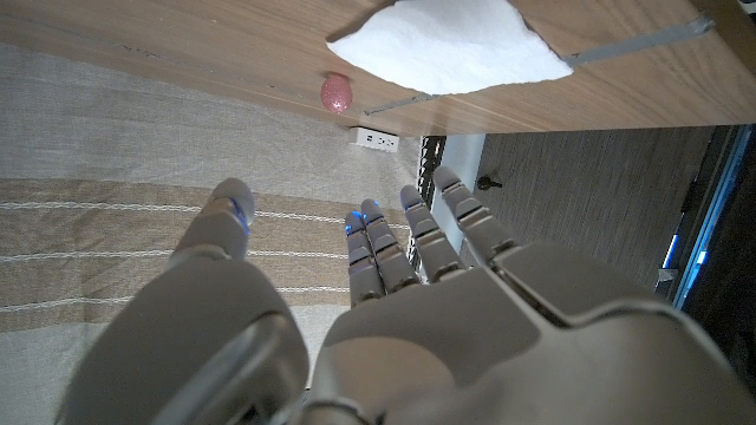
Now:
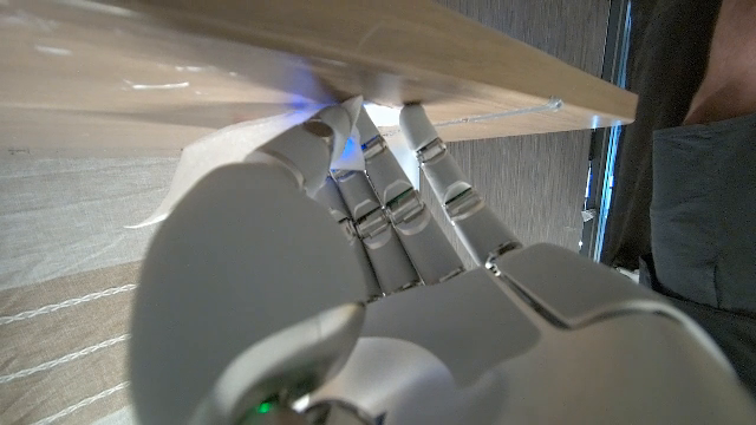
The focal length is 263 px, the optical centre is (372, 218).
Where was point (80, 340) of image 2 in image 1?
[151, 242]
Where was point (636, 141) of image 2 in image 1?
[752, 201]
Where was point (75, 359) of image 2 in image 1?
[143, 257]
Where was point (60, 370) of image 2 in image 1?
[132, 262]
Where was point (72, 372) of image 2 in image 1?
[139, 267]
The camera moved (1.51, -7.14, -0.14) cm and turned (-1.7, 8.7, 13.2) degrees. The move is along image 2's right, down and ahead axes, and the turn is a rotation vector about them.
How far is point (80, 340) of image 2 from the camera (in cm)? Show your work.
In image 1: (151, 242)
Lens distortion: small, but non-square pixels can throw off triangulation
Estimated depth ≈ 57.9 cm
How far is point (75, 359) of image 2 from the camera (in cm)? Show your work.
In image 1: (143, 257)
Lens distortion: small, but non-square pixels can throw off triangulation
Estimated depth ≈ 57.7 cm
